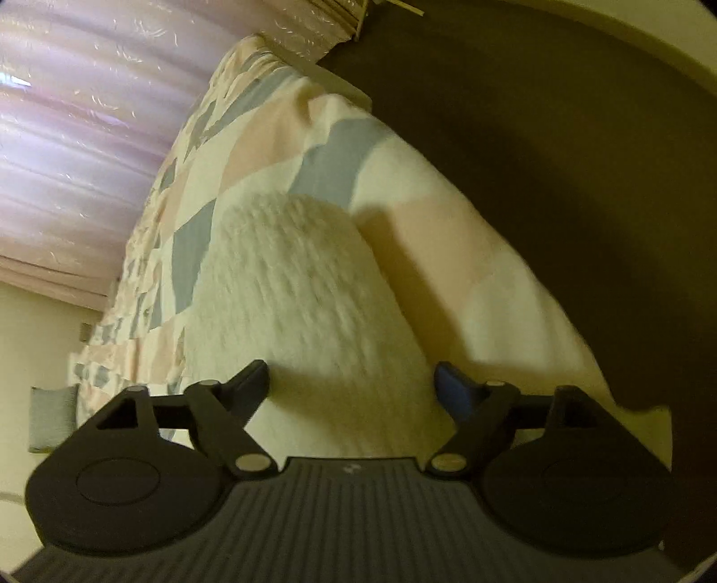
Q: what is distance of the spot at (406, 203) to the camera
Answer in cm.
A: Close to 18.6 cm.
Q: Out of the spot at (587, 216) and the spot at (168, 74), which is closer in?
A: The nearer one is the spot at (587, 216).
Q: Compared to the spot at (163, 234), how much farther from the lens is the spot at (108, 203)? Answer in cm.
A: Around 109.8 cm, I think.
Q: Between the spot at (521, 330) and the spot at (477, 47), which is at greater depth?
A: I think the spot at (477, 47).
